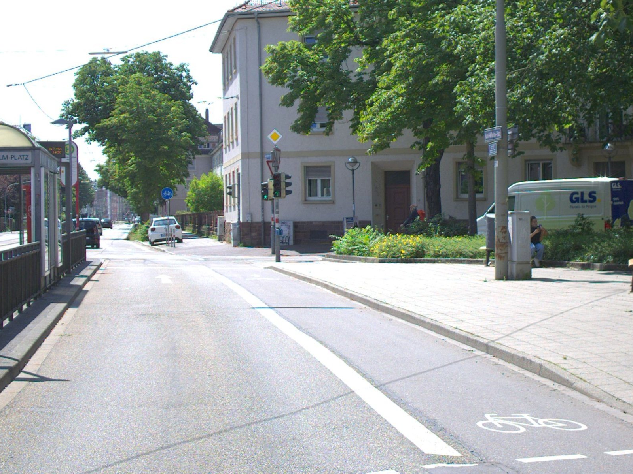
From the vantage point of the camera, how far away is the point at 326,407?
11142 millimetres

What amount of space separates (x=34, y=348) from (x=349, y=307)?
855cm

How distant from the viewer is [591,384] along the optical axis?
40.3 ft

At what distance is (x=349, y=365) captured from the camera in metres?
13.9

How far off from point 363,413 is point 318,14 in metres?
41.6

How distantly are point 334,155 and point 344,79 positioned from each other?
8684 millimetres

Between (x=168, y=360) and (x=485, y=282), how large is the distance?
41.3 ft

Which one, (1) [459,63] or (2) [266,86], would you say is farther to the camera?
(2) [266,86]

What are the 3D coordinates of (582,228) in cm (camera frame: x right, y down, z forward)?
(725, -23, 3694)

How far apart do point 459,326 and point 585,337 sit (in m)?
2.42

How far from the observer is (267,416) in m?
10.5

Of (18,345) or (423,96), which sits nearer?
(18,345)

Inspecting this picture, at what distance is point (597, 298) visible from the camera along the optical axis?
2084 cm

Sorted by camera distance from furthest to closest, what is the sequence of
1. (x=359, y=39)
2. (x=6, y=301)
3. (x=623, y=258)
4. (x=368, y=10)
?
(x=368, y=10) → (x=359, y=39) → (x=623, y=258) → (x=6, y=301)

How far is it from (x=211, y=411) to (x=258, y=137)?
4939 cm

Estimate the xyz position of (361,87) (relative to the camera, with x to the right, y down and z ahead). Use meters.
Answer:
(1.68, -5.61, 51.07)

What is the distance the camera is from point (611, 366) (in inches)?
513

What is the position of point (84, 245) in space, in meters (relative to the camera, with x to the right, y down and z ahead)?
(-5.60, 0.20, 32.70)

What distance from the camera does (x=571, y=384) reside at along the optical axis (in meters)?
12.5

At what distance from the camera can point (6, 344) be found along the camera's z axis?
48.5ft

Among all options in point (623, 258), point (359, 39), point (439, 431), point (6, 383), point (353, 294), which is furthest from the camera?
point (359, 39)

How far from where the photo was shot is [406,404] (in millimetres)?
11405

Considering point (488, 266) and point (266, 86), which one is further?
point (266, 86)
